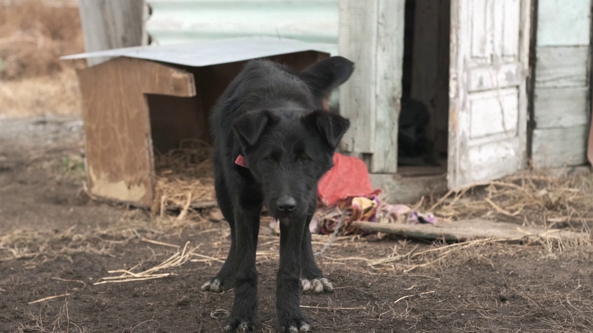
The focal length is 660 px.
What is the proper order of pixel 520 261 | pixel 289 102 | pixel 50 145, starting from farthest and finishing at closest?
1. pixel 50 145
2. pixel 520 261
3. pixel 289 102

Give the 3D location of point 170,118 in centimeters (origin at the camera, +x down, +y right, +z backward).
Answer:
(-61, -161, -851)

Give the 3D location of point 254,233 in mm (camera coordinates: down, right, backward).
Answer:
(391, -243, -3861)

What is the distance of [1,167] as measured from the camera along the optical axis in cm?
913

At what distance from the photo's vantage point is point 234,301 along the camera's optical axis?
379cm

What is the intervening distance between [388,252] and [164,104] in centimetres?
416

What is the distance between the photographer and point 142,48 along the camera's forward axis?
705 centimetres

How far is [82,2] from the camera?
28.3 feet

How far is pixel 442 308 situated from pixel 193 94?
310 centimetres

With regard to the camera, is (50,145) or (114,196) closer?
(114,196)

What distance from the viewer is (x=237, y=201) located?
12.5 ft

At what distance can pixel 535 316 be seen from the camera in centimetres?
384

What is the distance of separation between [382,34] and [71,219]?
3748 millimetres

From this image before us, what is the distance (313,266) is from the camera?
4580 millimetres

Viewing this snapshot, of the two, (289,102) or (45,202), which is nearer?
(289,102)

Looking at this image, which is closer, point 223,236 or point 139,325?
point 139,325

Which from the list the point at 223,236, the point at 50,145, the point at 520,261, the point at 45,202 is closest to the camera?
the point at 520,261

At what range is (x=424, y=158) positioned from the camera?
8.25 metres

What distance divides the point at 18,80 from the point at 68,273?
1231 centimetres

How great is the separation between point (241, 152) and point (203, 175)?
4.08 meters

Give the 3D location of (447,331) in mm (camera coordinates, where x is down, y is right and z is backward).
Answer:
(919, 844, -3678)

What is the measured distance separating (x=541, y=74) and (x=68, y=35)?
1305 cm

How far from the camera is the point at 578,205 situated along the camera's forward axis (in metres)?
6.61
